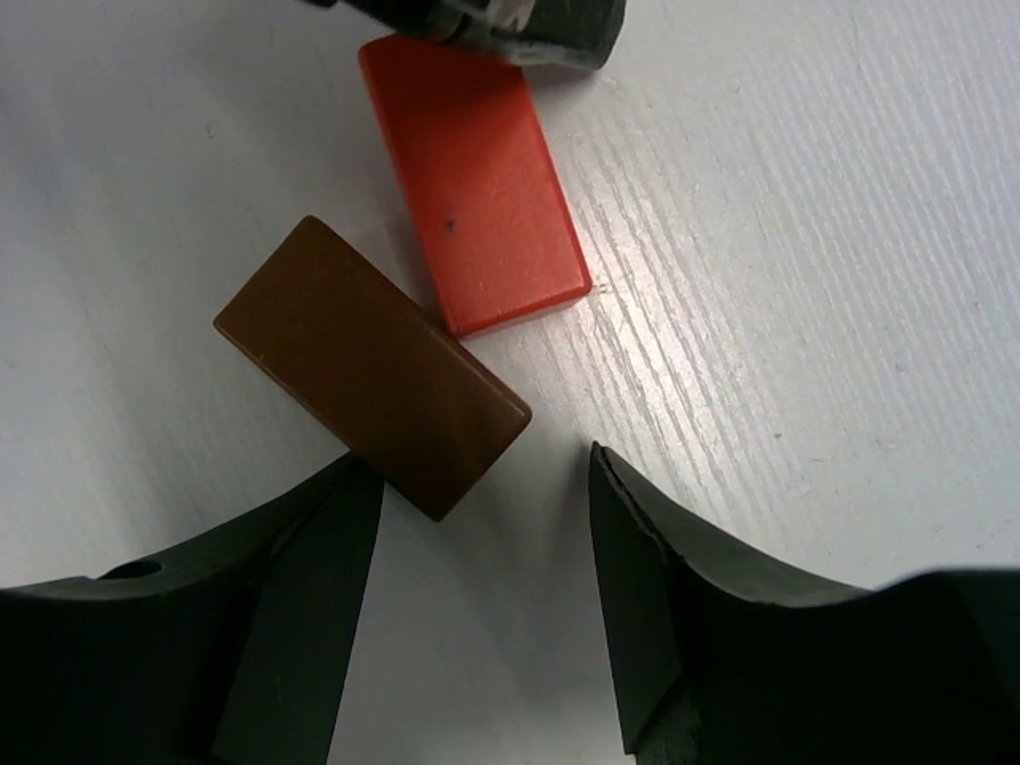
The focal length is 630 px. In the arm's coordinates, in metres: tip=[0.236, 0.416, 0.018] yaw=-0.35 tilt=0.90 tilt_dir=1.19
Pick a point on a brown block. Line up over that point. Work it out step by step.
Brown block: pixel (370, 367)
Going straight down, the gripper lands at: (484, 461)
Offset right in the picture: about -0.021 m
Offset up in the picture: about 0.021 m
Picture right, in the arm's axes = (cos(yaw), sin(yaw)) = (cos(-0.35), sin(-0.35)) = (0.939, -0.343)
Picture up, in the arm's axes = (-sin(yaw), cos(yaw)) = (0.343, 0.939)
Move = offset right * picture right + offset up * picture up = -0.021 * (0.939, -0.343) + 0.021 * (0.343, 0.939) = (-0.013, 0.027) m
Target = tip + move = (0.236, 0.416) + (-0.013, 0.027) = (0.223, 0.443) m
Distance to move = sqrt((-0.013)^2 + 0.027^2) = 0.030 m
Already lined up (within 0.02 m)? 0.030 >= 0.02, so no
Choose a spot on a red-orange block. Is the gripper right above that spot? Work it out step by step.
Red-orange block: pixel (474, 182)
Going straight down, the gripper lands at: (484, 461)
Offset right in the picture: about -0.002 m
Offset up in the picture: about 0.057 m
Picture right, in the arm's axes = (cos(yaw), sin(yaw)) = (cos(-0.35), sin(-0.35)) = (0.939, -0.343)
Picture up, in the arm's axes = (-sin(yaw), cos(yaw)) = (0.343, 0.939)
Move = offset right * picture right + offset up * picture up = -0.002 * (0.939, -0.343) + 0.057 * (0.343, 0.939) = (0.018, 0.054) m
Target = tip + move = (0.236, 0.416) + (0.018, 0.054) = (0.254, 0.470) m
Distance to move = sqrt(0.018^2 + 0.054^2) = 0.057 m
Lined up (within 0.02 m)? 0.057 >= 0.02, so no
